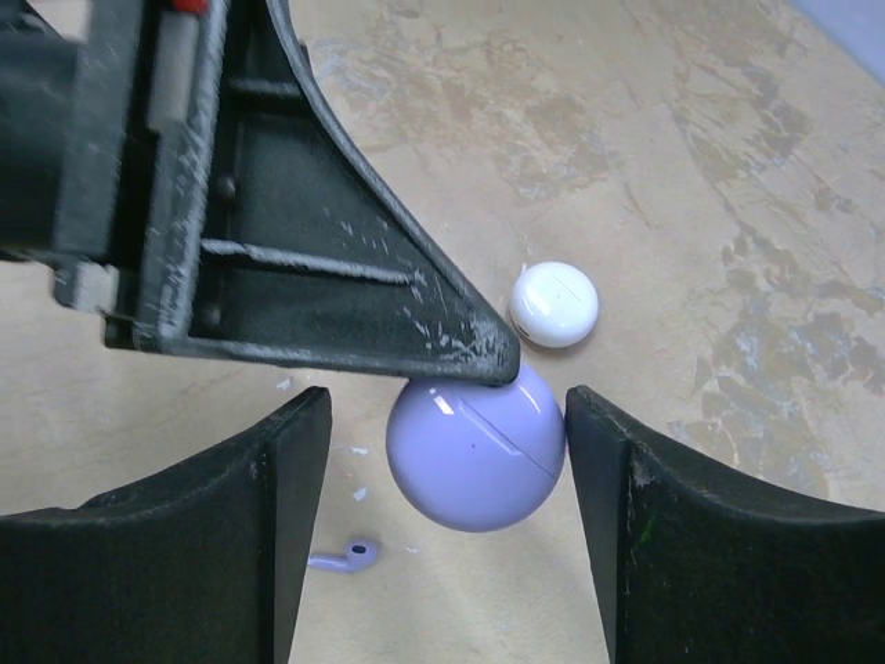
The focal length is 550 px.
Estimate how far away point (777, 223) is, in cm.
35.0
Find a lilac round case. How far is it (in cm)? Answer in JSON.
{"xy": [474, 450], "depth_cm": 14.0}
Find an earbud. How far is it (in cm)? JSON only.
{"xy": [361, 554], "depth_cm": 25.5}
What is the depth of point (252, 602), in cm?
9.2
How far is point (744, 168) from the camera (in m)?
0.36
